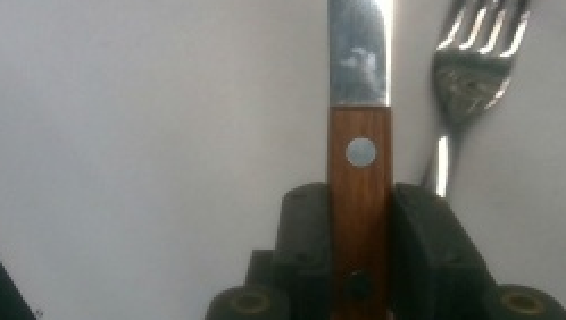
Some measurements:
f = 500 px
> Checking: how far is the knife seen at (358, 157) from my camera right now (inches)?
Around 3.4 in.
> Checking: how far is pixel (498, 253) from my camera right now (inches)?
Around 5.6 in.
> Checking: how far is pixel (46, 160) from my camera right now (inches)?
Around 7.3 in.
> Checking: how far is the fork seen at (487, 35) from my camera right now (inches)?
Around 6.2 in.
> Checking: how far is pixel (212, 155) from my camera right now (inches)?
Around 6.7 in.
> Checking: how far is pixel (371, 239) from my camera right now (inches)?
Around 3.4 in.
